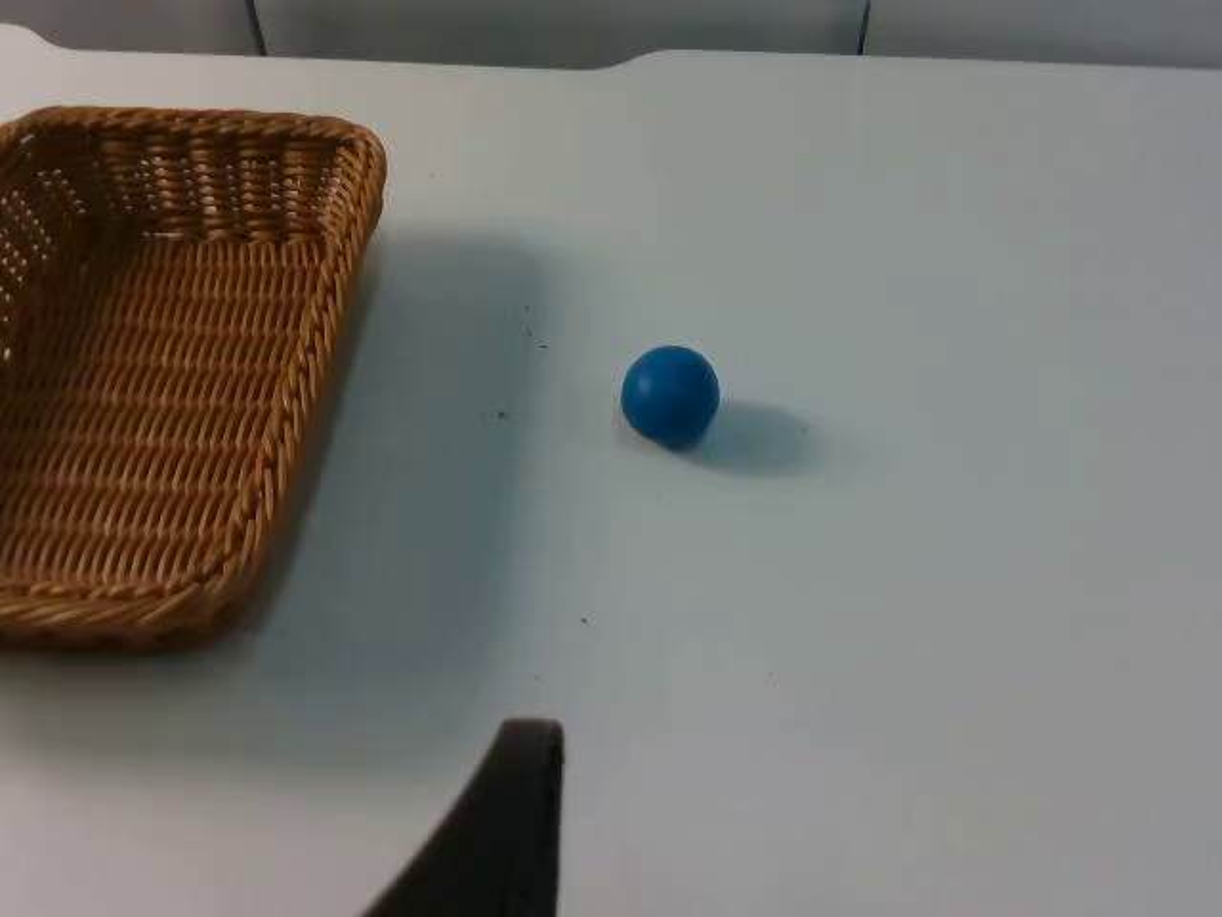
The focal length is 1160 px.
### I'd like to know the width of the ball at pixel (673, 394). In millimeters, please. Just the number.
43

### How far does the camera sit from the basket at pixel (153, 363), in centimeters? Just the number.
54.5

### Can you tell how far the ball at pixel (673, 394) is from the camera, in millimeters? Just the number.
497

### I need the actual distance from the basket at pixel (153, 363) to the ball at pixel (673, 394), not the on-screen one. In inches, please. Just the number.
9.6

